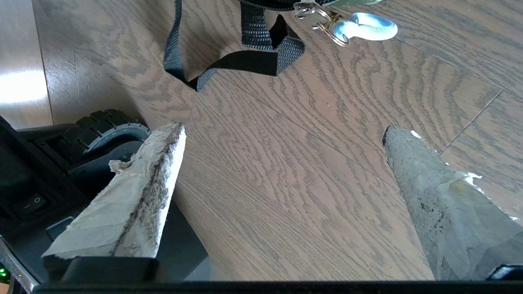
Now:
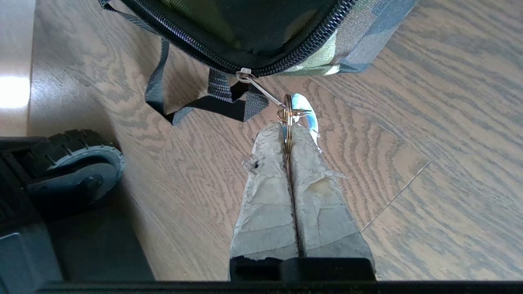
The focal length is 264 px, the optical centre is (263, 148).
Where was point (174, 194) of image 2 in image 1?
[208, 163]
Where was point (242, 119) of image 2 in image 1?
[274, 73]
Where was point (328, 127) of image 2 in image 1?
[373, 68]
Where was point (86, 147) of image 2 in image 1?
[114, 127]
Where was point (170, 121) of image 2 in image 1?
[194, 87]
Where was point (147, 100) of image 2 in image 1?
[166, 69]
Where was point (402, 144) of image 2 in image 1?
[465, 75]
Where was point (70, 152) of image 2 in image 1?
[100, 134]
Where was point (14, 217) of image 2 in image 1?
[64, 202]
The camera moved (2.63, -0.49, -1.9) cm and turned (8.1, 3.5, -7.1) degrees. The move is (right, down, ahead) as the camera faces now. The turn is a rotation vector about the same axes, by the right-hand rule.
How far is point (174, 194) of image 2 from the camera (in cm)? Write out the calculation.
Same point in image 1: (208, 163)
Lens distortion: small
Corrected for the turn = (208, 163) rotated by (-8.1, -3.5, 7.1) degrees = (186, 193)
Shift in x = 186 - 174 = 12 px
Pixels from centre = 186 - 263 = -77 px
Depth = (focal length * move right - pixels from centre * move ahead) / shift = (264 * 2.63 - (-77) * (-1.9)) / 12 = (694.32 - 146.3) / 12 = 548.02 / 12 = 45.7 cm
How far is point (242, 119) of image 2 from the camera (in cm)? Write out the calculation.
Same point in image 1: (274, 73)
Lens distortion: small
Corrected for the turn = (274, 73) rotated by (-8.1, -3.5, 7.1) degrees = (264, 113)
Shift in x = 264 - 242 = 22 px
Pixels from centre = 264 - 263 = 1 px
Depth = (focal length * move right - pixels from centre * move ahead) / shift = (264 * 2.63 - 1 * (-1.9)) / 22 = (694.32 - (-1.9)) / 22 = 696.22 / 22 = 31.6 cm
